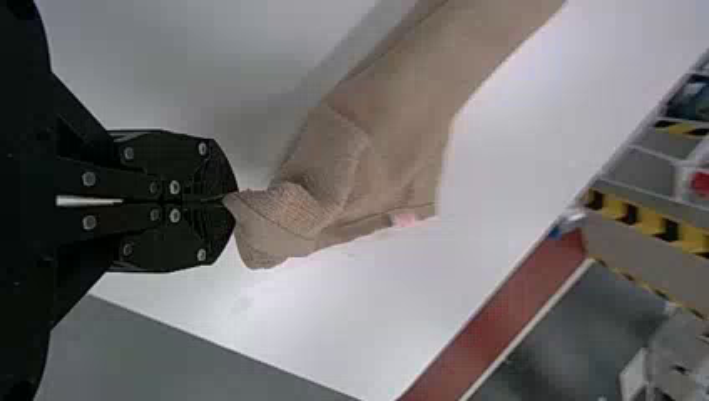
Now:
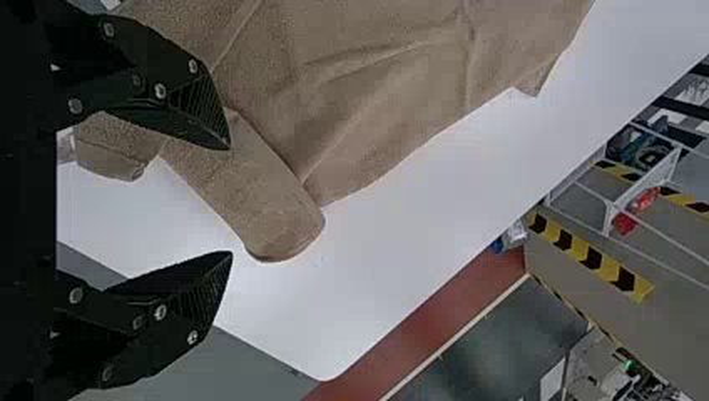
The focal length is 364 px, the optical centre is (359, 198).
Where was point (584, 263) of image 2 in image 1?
[659, 236]
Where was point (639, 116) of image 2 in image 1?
[699, 61]
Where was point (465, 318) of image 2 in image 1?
[528, 315]
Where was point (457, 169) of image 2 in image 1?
[521, 106]
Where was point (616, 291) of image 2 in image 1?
[704, 263]
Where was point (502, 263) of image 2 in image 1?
[561, 249]
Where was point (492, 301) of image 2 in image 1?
[554, 293]
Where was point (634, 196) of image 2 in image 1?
[705, 151]
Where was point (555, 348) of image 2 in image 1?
[632, 338]
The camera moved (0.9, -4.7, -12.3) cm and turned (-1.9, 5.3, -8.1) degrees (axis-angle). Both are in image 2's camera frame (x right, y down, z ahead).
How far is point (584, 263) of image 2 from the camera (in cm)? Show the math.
Match in image 1: (659, 236)
Lens distortion: small
Without the rotation = (659, 236) rotated by (1.9, -5.3, 8.1) degrees = (599, 258)
Shift in x = 599 - 584 = 15 px
Pixels from centre = 599 - 359 = 240 px
Depth = (focal length * move right - pixels from centre * move ahead) / shift = (364 * 0.9 - 240 * (-12.3)) / 15 = (327.6 - (-2952)) / 15 = 3279.6 / 15 = 218.6 cm
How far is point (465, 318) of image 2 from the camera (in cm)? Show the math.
Match in image 1: (528, 315)
Lens distortion: small
Without the rotation = (528, 315) rotated by (1.9, -5.3, 8.1) degrees = (471, 317)
Shift in x = 471 - 465 = 6 px, too small to triangulate
Depth by eye: about 288.2 cm
